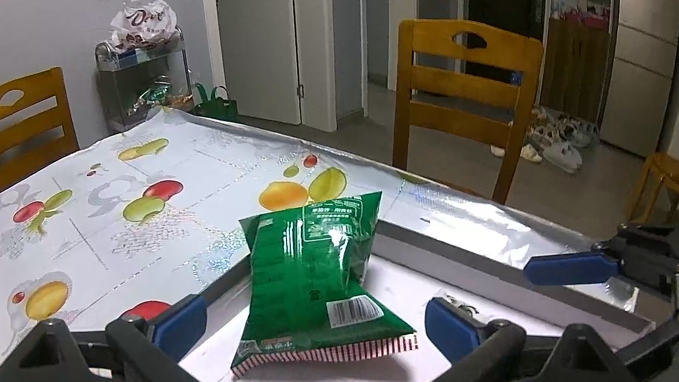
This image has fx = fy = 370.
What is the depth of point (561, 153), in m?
1.992
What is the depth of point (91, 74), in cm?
120.4
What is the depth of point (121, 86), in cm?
125.6
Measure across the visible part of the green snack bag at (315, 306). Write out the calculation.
True span ≈ 10.2 cm
Edge pixels: (300, 206), (324, 361)
Span in the image = √((324 − 300)² + (361 − 206)²) = 157 px
